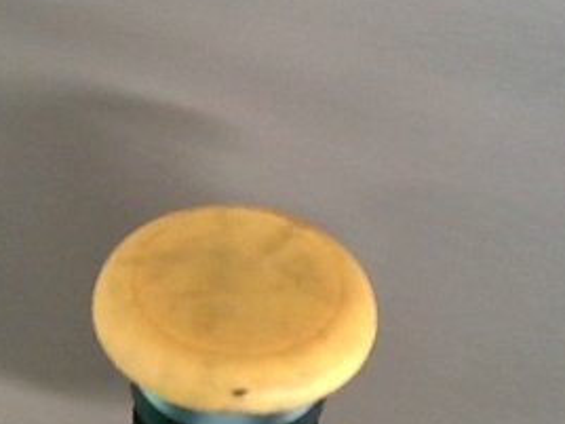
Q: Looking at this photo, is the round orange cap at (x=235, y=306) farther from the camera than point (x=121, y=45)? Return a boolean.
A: False
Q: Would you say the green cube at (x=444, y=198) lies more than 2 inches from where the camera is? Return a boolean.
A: There isn't a green cube in this view.
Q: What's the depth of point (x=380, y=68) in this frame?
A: Estimated at 6 inches.
